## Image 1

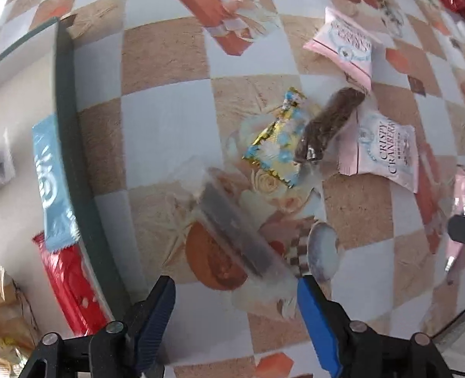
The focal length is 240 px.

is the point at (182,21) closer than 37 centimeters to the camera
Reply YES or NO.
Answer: YES
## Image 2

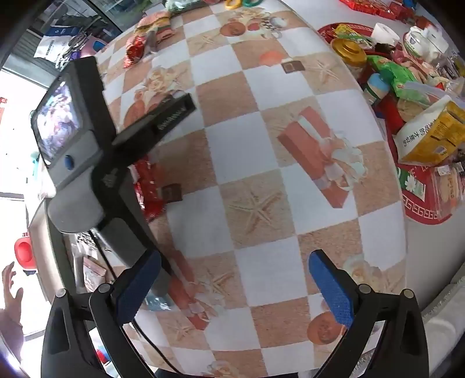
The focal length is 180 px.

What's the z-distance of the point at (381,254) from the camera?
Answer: 15 centimeters
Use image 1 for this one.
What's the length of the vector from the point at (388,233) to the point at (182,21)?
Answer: 23 centimeters
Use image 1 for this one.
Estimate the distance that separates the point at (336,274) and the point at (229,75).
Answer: 16 centimeters
